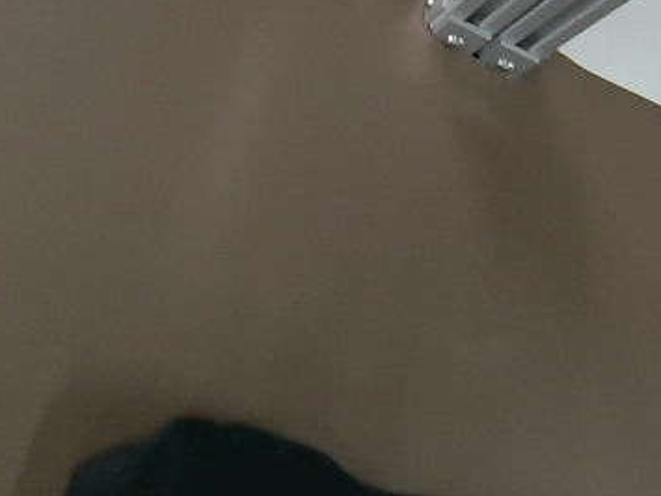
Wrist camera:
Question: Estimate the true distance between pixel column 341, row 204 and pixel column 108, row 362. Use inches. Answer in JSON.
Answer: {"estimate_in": 5}

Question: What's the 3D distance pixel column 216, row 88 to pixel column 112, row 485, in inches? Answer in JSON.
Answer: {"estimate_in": 7}

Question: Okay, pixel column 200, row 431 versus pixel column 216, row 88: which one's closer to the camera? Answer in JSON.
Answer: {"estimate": "pixel column 200, row 431"}

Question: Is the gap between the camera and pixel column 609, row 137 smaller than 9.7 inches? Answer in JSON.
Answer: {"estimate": false}

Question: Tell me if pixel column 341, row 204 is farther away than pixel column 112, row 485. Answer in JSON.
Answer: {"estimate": true}

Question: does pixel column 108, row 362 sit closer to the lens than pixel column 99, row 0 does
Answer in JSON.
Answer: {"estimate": true}

